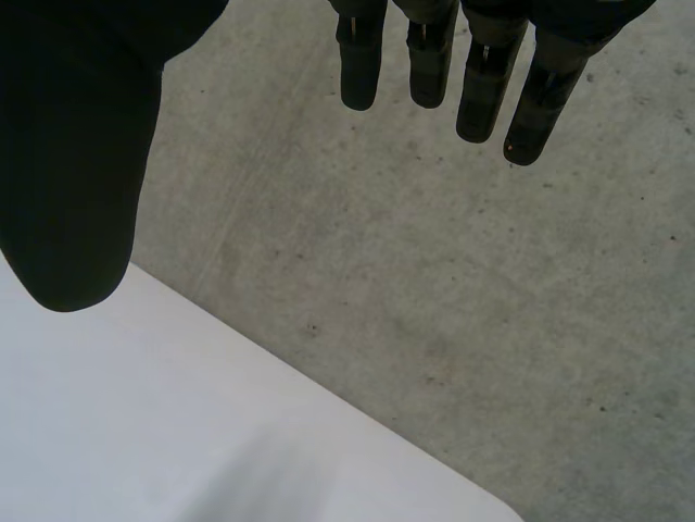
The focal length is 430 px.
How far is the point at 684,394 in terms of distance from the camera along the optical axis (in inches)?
23.65

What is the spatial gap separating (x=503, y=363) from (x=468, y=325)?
0.255ft

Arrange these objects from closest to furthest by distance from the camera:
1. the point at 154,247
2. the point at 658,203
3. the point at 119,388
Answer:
1. the point at 119,388
2. the point at 658,203
3. the point at 154,247

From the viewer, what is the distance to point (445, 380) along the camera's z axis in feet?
2.19

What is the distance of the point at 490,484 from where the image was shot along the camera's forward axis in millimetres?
673

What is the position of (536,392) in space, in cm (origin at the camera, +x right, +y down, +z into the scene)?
(29.2, 20.3, 64.2)

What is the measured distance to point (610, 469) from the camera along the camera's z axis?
0.63 meters

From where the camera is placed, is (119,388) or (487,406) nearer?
(119,388)

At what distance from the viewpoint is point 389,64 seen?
630mm

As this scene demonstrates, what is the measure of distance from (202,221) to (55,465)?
1.429 feet

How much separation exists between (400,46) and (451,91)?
0.333ft

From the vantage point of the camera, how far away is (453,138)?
625 millimetres

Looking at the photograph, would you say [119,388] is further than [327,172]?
No

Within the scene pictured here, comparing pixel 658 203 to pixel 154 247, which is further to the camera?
pixel 154 247

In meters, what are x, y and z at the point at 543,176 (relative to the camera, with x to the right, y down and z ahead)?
(0.284, -0.115, 0.606)

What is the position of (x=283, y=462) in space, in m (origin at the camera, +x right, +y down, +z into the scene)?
(-0.069, 0.238, 0.494)

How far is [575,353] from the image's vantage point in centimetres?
62.5

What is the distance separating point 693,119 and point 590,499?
0.56 meters

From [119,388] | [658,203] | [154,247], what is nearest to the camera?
[119,388]

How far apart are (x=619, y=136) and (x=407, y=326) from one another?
0.40 metres

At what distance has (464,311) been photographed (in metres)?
0.65

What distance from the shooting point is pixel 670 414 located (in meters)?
0.61

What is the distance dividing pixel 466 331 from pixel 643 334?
24.4 cm
